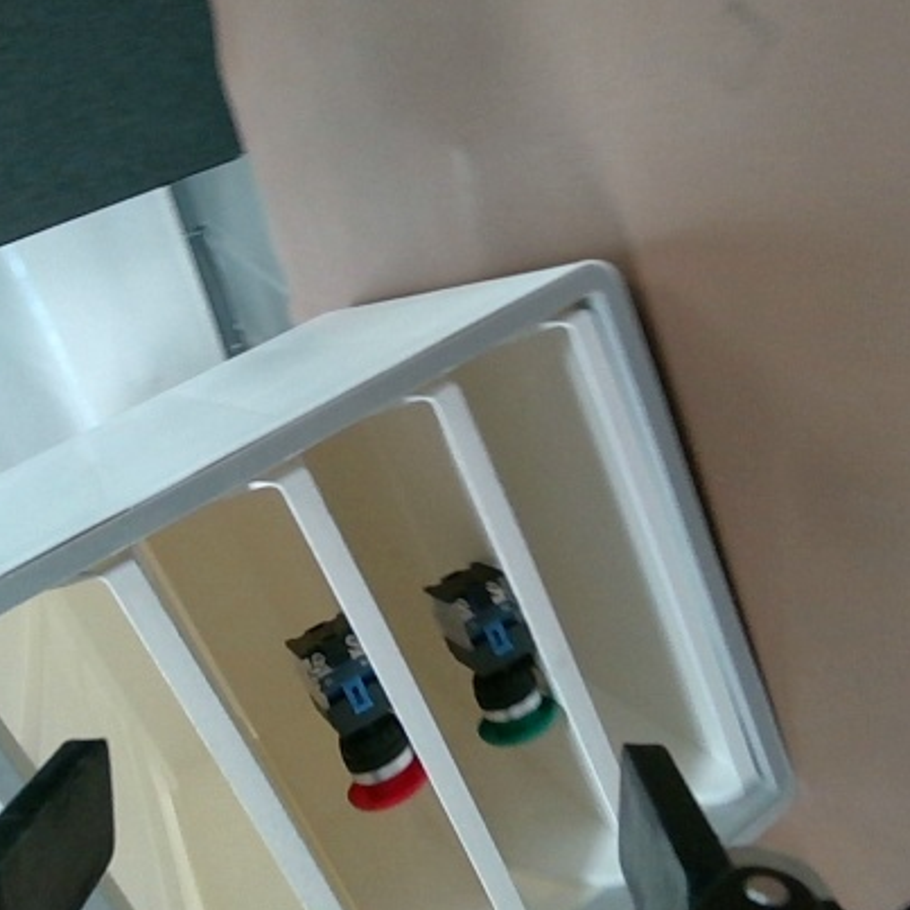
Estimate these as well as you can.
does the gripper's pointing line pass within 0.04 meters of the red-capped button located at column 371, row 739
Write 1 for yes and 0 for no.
0
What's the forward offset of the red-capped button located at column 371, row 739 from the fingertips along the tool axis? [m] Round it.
0.19
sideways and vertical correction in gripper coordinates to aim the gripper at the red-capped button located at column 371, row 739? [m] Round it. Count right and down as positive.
(-0.01, 0.07)
